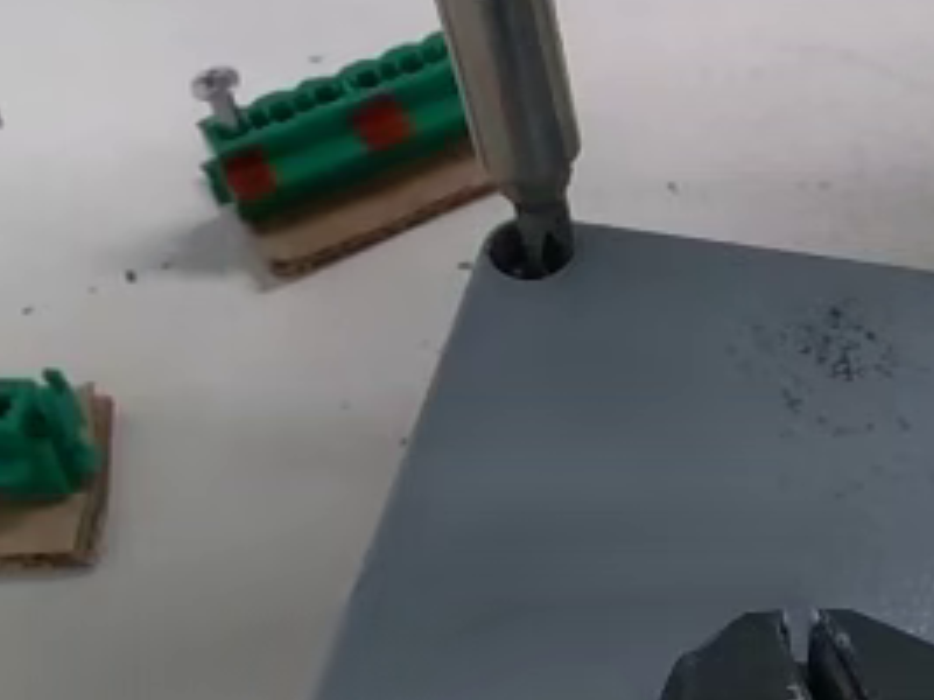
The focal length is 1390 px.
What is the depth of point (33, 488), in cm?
17.4
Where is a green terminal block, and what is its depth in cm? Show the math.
Position in the image: (313, 138)
Edge pixels: (314, 77), (352, 182)
Apparent size = sqrt((352 - 314)^2 + (182 - 77)^2) = 112 px
Real size: about 1.7 cm
Distance from the camera = focal length * real size / apparent size = 1390 * 1.7 / 112 = 21.1 cm
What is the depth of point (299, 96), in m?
0.20
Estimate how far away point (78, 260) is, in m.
0.21
